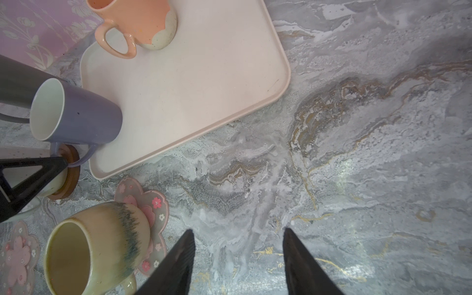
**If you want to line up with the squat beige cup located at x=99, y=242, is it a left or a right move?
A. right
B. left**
B. left

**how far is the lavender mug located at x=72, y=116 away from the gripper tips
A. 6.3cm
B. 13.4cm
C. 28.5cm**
C. 28.5cm

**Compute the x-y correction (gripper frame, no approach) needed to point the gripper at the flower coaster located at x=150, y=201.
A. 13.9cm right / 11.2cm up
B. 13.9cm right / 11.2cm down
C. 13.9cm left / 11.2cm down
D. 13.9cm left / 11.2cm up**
C. 13.9cm left / 11.2cm down

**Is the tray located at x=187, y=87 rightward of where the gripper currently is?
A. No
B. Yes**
A. No

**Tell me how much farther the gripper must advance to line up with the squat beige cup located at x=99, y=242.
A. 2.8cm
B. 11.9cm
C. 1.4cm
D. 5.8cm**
D. 5.8cm

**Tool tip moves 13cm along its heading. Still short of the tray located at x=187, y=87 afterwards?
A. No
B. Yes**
B. Yes

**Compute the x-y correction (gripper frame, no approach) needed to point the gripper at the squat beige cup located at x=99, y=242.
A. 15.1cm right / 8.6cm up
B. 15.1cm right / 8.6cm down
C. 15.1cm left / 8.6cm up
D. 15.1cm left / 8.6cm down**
D. 15.1cm left / 8.6cm down

